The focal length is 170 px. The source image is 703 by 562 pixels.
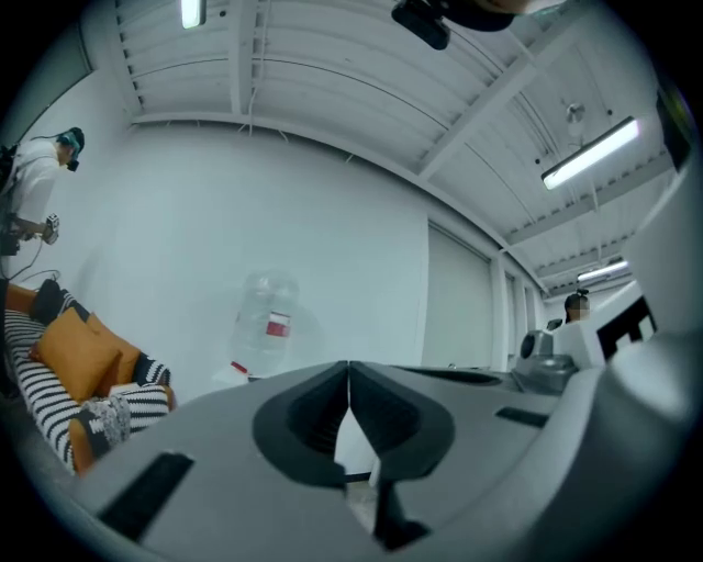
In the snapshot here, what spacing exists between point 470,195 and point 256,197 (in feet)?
7.60

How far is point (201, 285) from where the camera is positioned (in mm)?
810

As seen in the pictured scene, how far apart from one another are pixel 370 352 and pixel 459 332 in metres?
1.22

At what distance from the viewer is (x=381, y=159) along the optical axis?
1.39 meters

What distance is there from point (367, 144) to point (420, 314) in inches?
65.58

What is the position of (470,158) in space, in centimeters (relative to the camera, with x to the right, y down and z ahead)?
(123.3, -127.2, 125.5)

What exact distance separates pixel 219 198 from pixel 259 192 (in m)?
0.31

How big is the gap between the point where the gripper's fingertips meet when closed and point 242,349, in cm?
70.7

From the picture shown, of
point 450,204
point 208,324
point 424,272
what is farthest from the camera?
point 450,204

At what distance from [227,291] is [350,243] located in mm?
891

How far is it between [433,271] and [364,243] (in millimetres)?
902

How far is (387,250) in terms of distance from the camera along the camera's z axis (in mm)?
1323

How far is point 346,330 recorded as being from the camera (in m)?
1.04

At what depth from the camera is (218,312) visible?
0.81 m

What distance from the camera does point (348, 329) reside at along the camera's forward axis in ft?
3.44

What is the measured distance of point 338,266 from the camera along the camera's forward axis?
44.95 inches

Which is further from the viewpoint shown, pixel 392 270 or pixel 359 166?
pixel 359 166

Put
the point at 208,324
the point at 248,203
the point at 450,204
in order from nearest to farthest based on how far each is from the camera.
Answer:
the point at 208,324 → the point at 248,203 → the point at 450,204

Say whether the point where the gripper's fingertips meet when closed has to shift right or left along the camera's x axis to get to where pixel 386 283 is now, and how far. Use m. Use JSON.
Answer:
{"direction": "right", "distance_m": 0.259}

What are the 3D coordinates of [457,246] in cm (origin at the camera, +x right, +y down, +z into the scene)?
(143.5, -47.6, 199.0)

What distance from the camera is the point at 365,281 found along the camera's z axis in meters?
1.18

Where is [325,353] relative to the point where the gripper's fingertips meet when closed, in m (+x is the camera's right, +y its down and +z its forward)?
(-0.161, 0.388, 0.849)

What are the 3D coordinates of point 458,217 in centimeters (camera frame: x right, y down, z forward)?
(142.7, -84.8, 189.9)

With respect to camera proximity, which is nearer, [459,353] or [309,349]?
[309,349]

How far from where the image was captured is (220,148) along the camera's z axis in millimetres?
1048

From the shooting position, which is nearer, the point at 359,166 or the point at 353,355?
the point at 353,355

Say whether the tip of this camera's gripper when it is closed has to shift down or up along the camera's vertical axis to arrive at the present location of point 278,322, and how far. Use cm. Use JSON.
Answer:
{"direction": "down", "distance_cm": 12.2}
